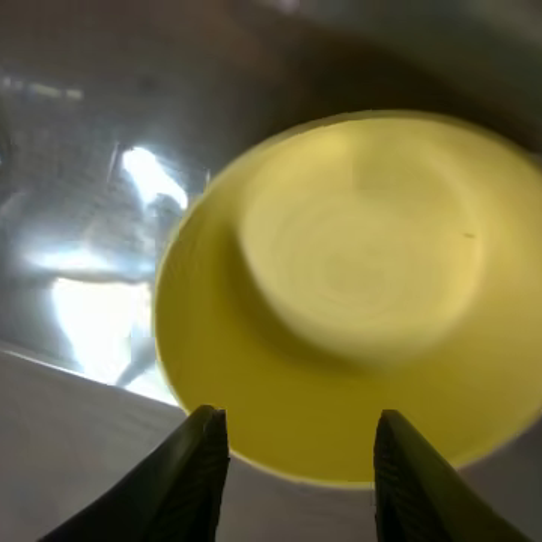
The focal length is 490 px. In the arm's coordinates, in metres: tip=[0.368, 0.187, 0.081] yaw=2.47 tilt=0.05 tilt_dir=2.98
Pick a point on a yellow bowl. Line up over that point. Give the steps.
Yellow bowl: at (475, 384)
Spot straight below the gripper: (285, 270)
Offset right in the image ≈ 0.065 m
Offset up in the image ≈ -0.034 m
Image right, in the arm's axes = (cos(yaw), sin(yaw)) = (cos(2.47), sin(2.47)) = (-0.783, 0.622)
Image up, in the arm's axes = (-sin(yaw), cos(yaw)) = (-0.622, -0.783)
Move = offset right × image right + offset up × image up = 0.065 × (-0.783, 0.622) + (-0.034) × (-0.622, -0.783) = (-0.030, 0.067) m
Goal = tip + move = (0.368, 0.187) + (-0.030, 0.067) = (0.338, 0.254) m
Distance to move = √((-0.030)² + 0.067²) = 0.073 m
Lined up before the move (within 0.02 m)? 0.073 ≥ 0.02, so no
